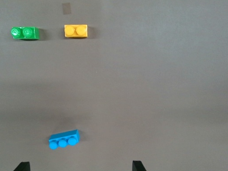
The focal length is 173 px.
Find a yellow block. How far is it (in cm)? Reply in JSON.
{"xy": [75, 31], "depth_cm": 47.5}
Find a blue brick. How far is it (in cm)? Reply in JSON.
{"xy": [63, 139], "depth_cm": 57.2}
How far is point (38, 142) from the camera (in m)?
0.621
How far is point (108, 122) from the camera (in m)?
0.595
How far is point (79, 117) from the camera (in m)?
0.591
